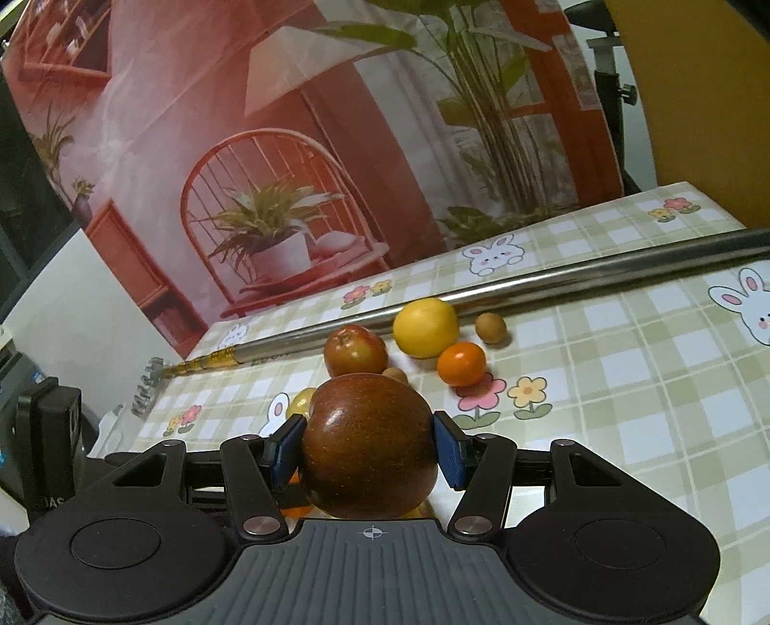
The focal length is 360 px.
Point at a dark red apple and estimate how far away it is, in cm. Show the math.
Location: (367, 444)
Opposite edges: (301, 446), (435, 446)
Apparent size = 435 - 301 = 134 px
Real size: about 4.3 cm
Depth = focal length * real size / apparent size = 360 * 4.3 / 134 = 11.6 cm
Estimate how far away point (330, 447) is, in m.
0.106
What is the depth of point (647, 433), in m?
0.170
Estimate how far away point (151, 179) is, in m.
0.643
